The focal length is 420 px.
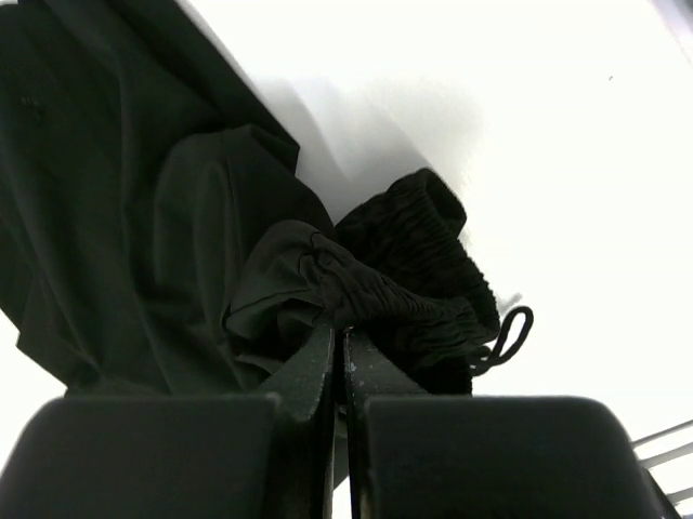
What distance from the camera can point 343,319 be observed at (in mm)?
127

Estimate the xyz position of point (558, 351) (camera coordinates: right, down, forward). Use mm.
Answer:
(139, 60, 274)

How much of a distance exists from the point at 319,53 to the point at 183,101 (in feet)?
0.298

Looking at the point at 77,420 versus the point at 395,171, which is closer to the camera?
the point at 77,420

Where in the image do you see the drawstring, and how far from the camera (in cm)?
(509, 330), 27.5 cm

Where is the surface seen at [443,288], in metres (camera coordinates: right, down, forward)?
(0.044, 0.012, 0.188)

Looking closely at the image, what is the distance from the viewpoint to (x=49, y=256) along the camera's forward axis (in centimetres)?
30.4

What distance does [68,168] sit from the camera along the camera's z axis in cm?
29.4

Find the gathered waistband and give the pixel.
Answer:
[412, 293]

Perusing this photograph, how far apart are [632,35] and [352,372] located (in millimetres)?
248

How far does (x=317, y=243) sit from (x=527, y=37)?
0.186m

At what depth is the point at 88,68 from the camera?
0.274 meters

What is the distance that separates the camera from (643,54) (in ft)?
0.735

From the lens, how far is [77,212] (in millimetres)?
303

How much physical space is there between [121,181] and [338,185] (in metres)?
0.149

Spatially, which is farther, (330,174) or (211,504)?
(330,174)

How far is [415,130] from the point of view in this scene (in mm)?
260

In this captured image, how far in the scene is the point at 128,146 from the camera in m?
0.272

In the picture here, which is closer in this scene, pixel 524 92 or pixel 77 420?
pixel 77 420
